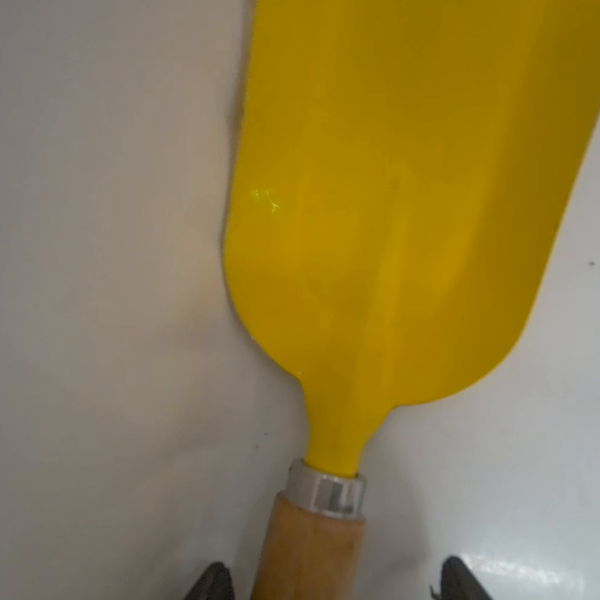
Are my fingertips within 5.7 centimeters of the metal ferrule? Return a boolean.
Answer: true
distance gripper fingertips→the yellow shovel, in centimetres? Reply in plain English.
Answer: The yellow shovel lies roughly 10.3 centimeters from the fingertips.
